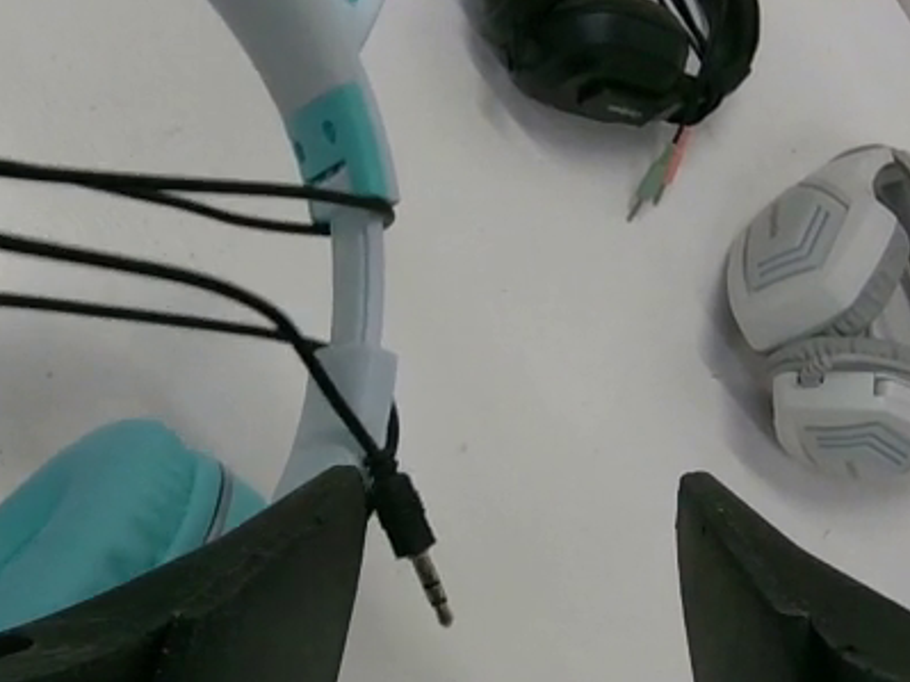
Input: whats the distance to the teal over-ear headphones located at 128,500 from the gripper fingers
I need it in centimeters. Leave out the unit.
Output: 6.4
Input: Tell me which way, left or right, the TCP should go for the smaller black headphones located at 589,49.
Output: right
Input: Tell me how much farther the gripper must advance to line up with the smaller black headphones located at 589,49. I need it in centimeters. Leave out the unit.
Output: 30.7
